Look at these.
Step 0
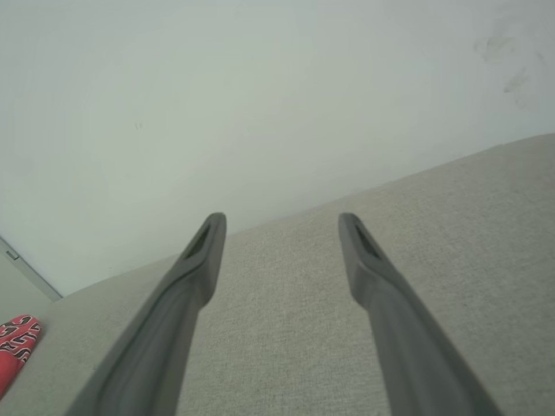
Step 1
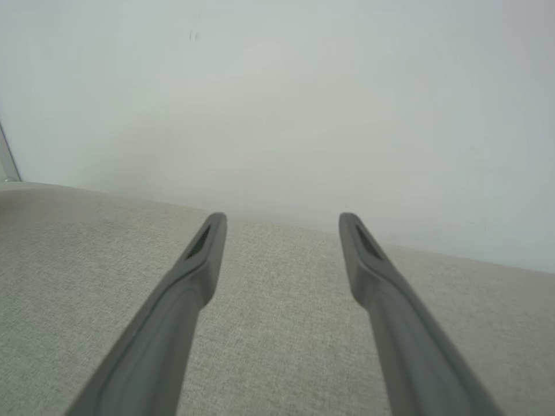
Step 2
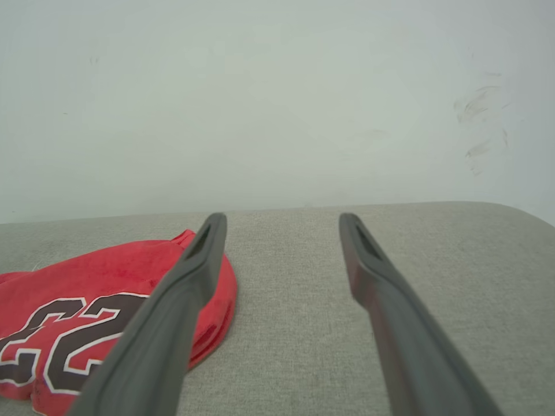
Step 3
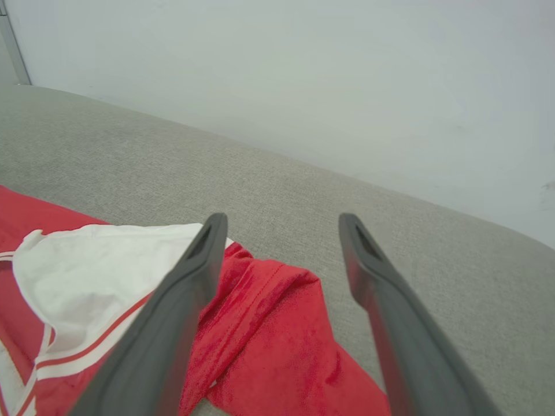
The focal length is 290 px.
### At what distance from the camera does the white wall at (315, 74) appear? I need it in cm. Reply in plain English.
The camera is separated from the white wall at (315, 74) by 55.6cm.

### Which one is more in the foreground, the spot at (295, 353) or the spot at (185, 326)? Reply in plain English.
Between the spot at (295, 353) and the spot at (185, 326), the one closer to the camera is the spot at (185, 326).

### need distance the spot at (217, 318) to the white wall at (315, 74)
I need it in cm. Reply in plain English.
The Euclidean distance from the spot at (217, 318) to the white wall at (315, 74) measures 50.7cm.

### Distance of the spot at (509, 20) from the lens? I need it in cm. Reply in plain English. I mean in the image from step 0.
From where the picture was taken, the spot at (509, 20) is about 47.5cm away.

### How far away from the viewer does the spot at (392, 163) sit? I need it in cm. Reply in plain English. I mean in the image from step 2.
Measured from the camera, the spot at (392, 163) is 59.4cm away.

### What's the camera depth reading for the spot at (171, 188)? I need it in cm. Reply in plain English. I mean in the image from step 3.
The spot at (171, 188) has a depth from the camera of 33.8cm.

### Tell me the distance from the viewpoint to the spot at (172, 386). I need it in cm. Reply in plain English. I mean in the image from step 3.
The spot at (172, 386) sits 6.5cm from the camera.

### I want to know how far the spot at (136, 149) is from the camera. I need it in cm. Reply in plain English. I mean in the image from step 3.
The spot at (136, 149) sits 39.6cm from the camera.

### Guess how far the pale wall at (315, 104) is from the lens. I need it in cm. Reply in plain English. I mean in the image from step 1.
The camera sees the pale wall at (315, 104) at a depth of 49.0cm.

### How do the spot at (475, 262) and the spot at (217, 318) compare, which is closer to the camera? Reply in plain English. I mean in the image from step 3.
When the spot at (475, 262) and the spot at (217, 318) are compared by distance to the camera, the closer is the spot at (217, 318).

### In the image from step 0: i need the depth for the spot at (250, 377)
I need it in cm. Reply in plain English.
The picture puts the spot at (250, 377) at a depth of 25.0cm.

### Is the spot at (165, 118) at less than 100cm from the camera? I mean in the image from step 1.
yes

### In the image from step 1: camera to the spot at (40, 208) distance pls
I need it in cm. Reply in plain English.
Measured from the camera, the spot at (40, 208) is 40.4cm away.

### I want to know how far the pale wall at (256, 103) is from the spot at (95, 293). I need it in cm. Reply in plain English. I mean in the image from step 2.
Measured in 3D, the distance from the pale wall at (256, 103) to the spot at (95, 293) is 44.2cm.

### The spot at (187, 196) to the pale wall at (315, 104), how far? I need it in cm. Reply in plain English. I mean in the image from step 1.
The distance separating the spot at (187, 196) and the pale wall at (315, 104) is roughly 35.9cm.

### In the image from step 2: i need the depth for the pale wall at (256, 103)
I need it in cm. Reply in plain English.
The depth of the pale wall at (256, 103) is 55.9cm.

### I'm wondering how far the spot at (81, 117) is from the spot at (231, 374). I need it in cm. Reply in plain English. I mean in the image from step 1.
The actual distance between the spot at (231, 374) and the spot at (81, 117) is close to 72.7cm.

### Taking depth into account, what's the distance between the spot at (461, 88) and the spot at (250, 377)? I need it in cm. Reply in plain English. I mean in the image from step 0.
Measured in 3D, the distance from the spot at (461, 88) to the spot at (250, 377) is 61.7cm.

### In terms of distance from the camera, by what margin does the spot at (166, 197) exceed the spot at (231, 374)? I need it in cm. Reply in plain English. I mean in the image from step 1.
The distance from the camera to the spot at (166, 197) exceeds that to the spot at (231, 374) by 49.4cm.

